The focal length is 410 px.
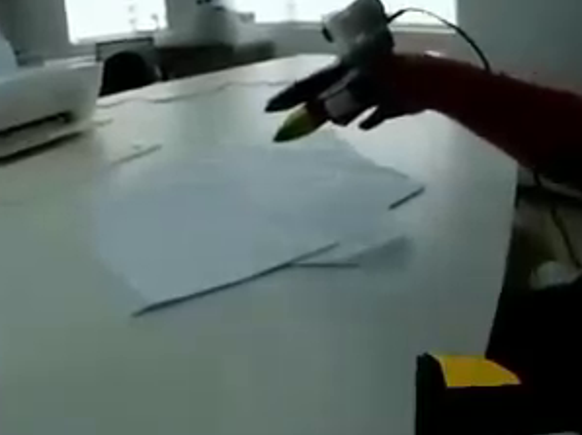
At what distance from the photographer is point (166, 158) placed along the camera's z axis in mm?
655

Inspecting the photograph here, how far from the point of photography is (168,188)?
21.28 inches

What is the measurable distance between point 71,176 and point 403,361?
559 mm

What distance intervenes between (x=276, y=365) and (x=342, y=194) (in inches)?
11.32

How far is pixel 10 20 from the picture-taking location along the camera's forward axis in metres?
4.430

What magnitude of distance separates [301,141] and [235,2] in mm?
2590

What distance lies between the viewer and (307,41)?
2.667 metres

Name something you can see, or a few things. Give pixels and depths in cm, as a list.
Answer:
- red sleeve [512,114]: 41.5 cm
- scattered white printing papers [247,217]: 46.3 cm
- white desktop printer [14,110]: 70.5 cm
- broad white counter [20,344]: 25.9 cm

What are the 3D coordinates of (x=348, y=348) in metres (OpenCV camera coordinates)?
(0.044, 0.093, 0.285)

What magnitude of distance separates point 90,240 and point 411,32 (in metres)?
2.417

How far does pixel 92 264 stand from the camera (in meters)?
0.370

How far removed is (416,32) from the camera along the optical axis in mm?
2276

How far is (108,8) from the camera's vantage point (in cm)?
349.3

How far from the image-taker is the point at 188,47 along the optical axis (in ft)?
8.471

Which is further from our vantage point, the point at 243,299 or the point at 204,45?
the point at 204,45

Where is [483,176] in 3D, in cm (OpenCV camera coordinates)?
(28.4, -5.0, 55.4)

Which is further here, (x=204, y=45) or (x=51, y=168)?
(x=204, y=45)

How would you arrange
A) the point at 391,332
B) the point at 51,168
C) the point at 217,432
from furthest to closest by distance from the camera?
the point at 51,168 → the point at 391,332 → the point at 217,432
